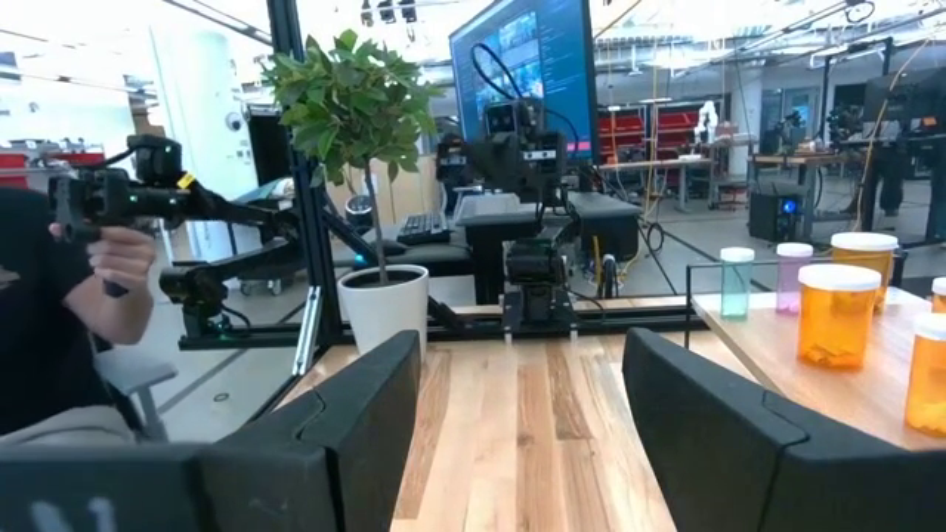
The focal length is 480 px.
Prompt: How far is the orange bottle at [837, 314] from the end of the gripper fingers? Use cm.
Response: 30.8

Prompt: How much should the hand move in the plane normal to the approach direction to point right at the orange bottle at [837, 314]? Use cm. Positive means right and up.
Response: (22.7, -8.3)

